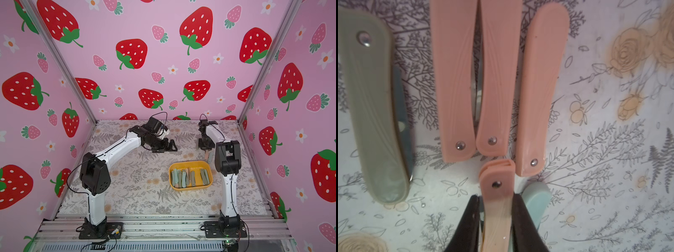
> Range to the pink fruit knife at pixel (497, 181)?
0.085 m
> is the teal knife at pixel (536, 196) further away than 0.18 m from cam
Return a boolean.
False
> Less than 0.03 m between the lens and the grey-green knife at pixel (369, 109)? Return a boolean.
False
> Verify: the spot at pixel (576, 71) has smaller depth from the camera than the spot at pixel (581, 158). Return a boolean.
True
